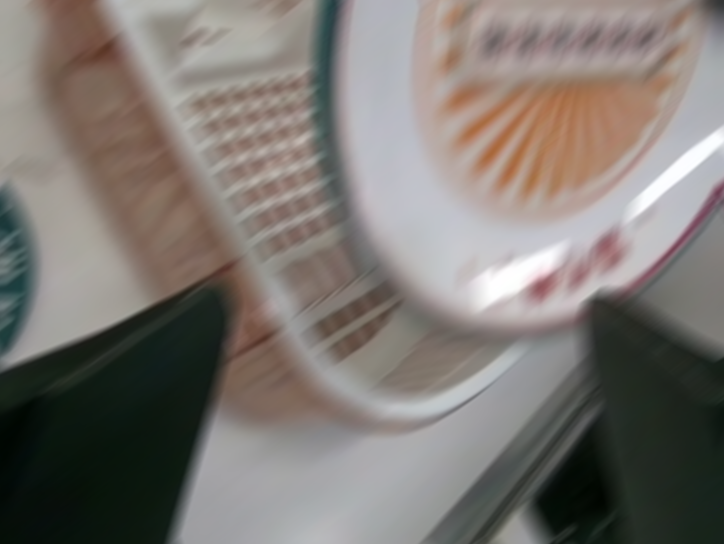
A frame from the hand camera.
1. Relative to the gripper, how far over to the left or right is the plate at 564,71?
right: 5.1 cm
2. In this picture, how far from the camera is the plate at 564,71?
22.2 cm
